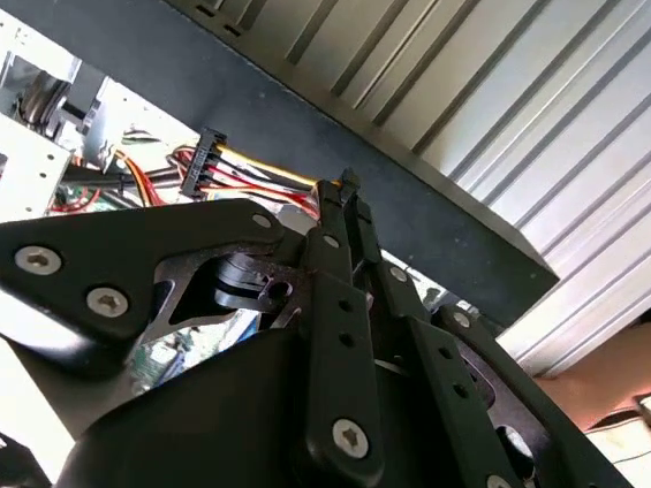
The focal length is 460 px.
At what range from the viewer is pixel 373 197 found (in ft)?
0.632

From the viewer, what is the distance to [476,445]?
7.4cm

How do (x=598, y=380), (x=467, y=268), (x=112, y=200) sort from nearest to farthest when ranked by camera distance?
1. (x=467, y=268)
2. (x=112, y=200)
3. (x=598, y=380)

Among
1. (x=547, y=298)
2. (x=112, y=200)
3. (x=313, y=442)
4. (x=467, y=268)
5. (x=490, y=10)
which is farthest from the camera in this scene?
(x=547, y=298)

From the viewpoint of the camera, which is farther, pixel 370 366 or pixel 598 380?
pixel 598 380

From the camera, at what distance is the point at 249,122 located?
175 millimetres

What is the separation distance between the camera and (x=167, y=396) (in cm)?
6.4

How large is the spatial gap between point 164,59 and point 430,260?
13.8 centimetres

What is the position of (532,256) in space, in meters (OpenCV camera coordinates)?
(0.098, 0.006, 0.218)

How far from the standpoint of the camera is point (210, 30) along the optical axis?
0.159m

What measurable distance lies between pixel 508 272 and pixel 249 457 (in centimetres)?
18.0

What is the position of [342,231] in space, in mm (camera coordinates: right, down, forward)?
(5, -3, 130)

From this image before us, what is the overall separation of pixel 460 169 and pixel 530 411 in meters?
0.300

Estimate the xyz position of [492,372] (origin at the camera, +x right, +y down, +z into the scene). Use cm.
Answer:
(4.0, 3.0, 10.9)

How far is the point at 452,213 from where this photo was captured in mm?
198

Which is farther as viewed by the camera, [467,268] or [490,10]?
[490,10]

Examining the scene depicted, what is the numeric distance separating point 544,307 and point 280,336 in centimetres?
43.0

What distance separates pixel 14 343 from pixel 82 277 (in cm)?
1.3

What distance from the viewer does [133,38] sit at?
158mm

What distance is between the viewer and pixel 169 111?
172 mm

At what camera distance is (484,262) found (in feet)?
0.692

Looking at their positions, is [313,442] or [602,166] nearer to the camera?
[313,442]

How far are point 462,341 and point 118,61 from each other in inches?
5.90
